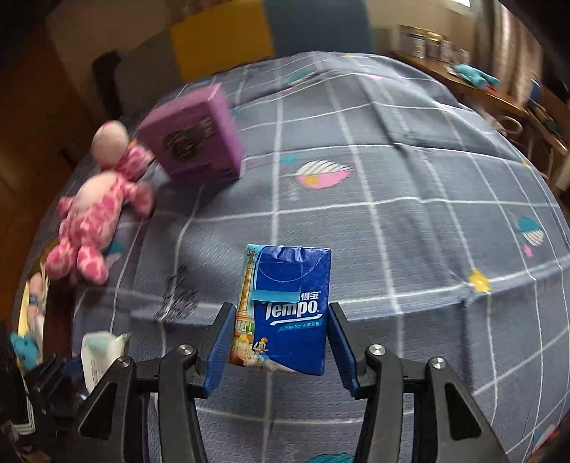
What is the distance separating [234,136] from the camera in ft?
0.82

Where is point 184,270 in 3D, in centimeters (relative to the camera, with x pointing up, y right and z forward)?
(-2.3, -10.1, 21.5)

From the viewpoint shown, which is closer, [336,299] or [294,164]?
[336,299]

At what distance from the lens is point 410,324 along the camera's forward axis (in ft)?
0.49

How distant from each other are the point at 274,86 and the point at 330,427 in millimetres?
590

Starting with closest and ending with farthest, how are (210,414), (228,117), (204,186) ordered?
(210,414) < (228,117) < (204,186)

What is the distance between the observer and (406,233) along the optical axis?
192mm

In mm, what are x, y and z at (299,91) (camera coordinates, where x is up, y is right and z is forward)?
(324, 39, 365)

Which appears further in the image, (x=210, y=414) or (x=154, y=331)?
(x=154, y=331)

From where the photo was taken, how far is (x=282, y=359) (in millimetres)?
97

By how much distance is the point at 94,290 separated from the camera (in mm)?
226

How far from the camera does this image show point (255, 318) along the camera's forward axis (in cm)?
10.8

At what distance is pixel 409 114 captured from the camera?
272 millimetres

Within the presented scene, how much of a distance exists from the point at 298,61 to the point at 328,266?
0.60 m

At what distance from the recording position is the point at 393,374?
0.06 meters

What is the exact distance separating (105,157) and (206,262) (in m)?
0.26

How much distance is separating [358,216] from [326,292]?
132mm
